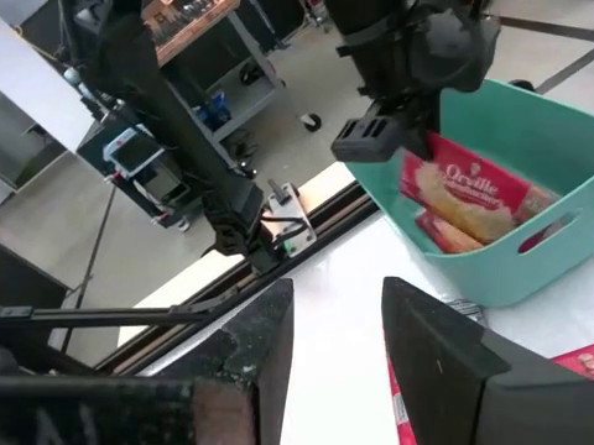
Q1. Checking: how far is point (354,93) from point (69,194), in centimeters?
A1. 374.4 centimeters

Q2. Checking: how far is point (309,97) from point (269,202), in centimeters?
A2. 250.0 centimeters

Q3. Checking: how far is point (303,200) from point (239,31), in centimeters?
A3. 207.8 centimeters

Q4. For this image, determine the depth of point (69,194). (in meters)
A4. 4.731 meters

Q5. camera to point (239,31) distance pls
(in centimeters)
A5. 241.5 centimeters

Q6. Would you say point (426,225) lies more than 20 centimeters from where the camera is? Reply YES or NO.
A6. YES

